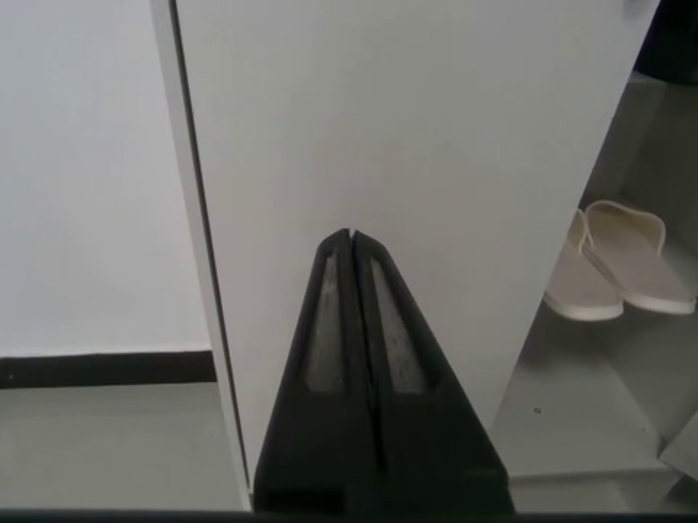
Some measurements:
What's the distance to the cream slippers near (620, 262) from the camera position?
approx. 45.3 cm
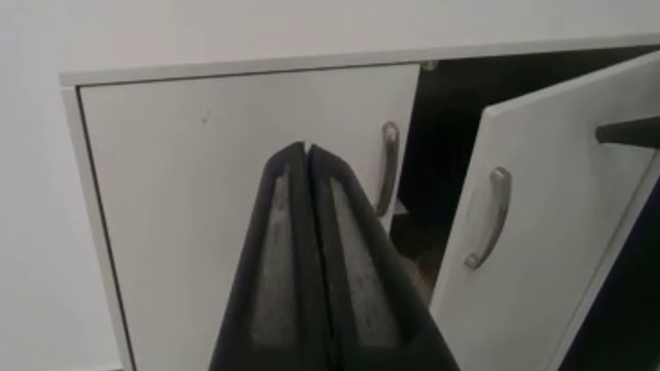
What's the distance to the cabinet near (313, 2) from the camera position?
approx. 45.1 cm
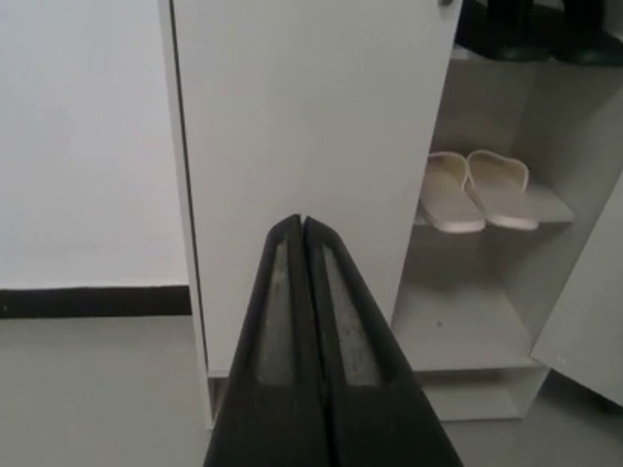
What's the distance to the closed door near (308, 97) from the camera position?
approx. 42.9 cm
